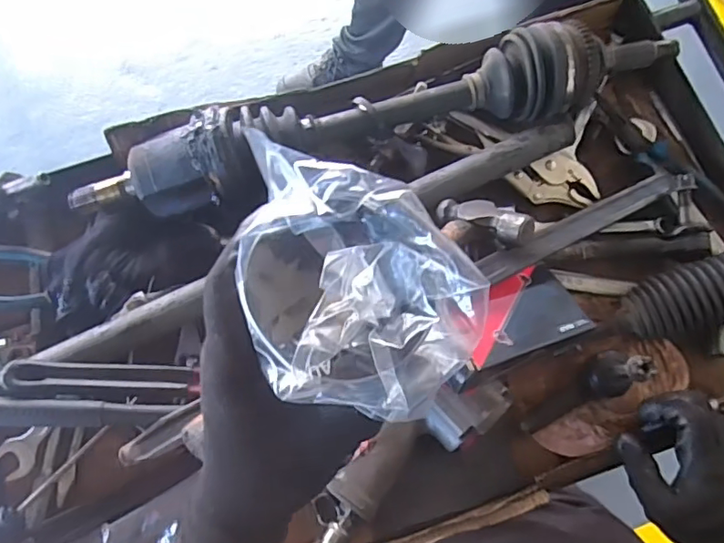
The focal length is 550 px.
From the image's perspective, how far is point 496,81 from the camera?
0.554 m

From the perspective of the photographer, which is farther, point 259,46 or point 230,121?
point 259,46

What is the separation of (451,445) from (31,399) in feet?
1.255

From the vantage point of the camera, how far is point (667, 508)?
1.520 ft

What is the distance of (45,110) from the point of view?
1623mm

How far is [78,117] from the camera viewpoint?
1.629 m

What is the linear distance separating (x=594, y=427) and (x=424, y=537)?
0.624 ft

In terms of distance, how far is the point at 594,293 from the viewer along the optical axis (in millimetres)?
572

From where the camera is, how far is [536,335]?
0.483 m

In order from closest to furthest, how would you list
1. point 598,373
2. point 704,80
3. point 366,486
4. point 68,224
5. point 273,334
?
point 273,334 < point 366,486 < point 598,373 < point 68,224 < point 704,80

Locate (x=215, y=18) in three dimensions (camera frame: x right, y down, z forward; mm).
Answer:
(-467, -804, 1758)

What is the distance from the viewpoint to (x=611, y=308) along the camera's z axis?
56.7 centimetres

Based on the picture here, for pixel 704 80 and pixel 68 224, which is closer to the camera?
pixel 68 224

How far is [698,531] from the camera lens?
0.459 meters

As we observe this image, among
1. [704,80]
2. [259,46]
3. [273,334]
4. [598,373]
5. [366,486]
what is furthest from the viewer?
[259,46]

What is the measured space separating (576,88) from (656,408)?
307 millimetres

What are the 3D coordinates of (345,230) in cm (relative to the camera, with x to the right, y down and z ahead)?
(-0.7, -1.8, 24.6)

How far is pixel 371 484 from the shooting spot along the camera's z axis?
475mm

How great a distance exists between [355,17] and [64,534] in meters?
1.278

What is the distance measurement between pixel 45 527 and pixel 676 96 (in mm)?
775

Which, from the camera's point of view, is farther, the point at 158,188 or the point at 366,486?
the point at 158,188

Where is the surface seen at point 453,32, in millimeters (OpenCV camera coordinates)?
(176, -464, 1086)

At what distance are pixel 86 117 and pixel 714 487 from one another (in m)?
1.740
